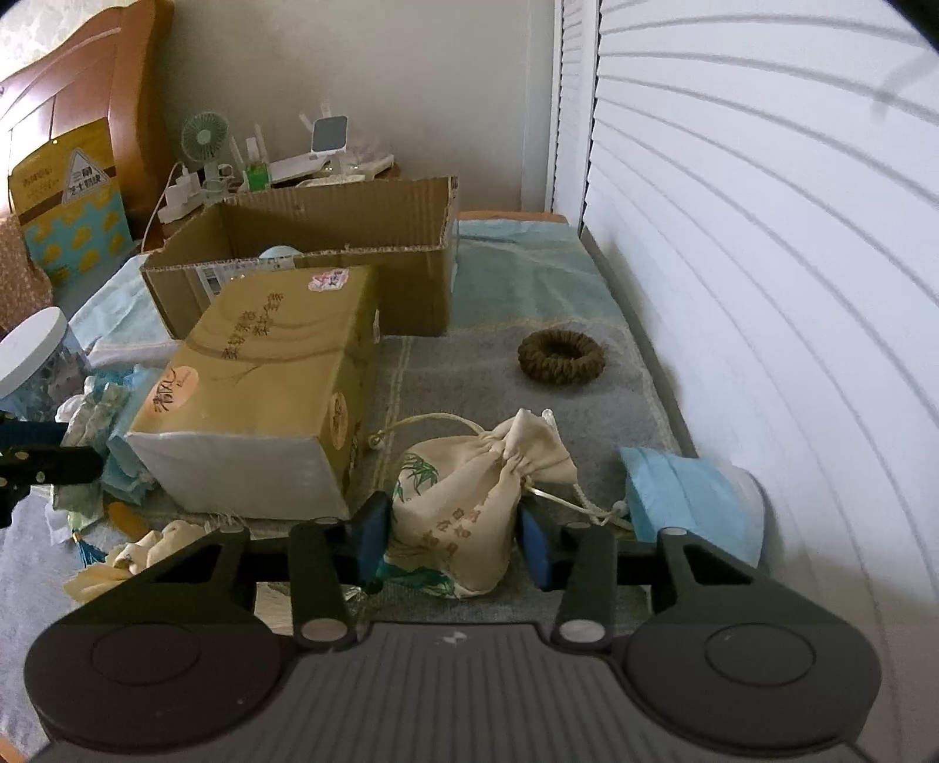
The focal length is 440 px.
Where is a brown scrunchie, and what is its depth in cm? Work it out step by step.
Location: (556, 356)
Edges: (518, 356), (604, 356)
Apparent size = 604 - 518 = 86 px
Real size ≈ 4.7 cm
Distance from the camera = focal length · real size / apparent size = 440 · 4.7 / 86 = 24.0 cm
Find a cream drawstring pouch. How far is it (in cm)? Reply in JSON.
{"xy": [458, 491], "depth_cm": 12.8}
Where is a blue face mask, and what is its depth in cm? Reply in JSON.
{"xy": [709, 499], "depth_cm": 14.3}
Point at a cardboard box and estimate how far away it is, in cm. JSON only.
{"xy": [399, 226], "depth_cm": 34.8}
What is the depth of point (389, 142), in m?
0.827
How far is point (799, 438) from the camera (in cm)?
12.8
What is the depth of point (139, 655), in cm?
4.2
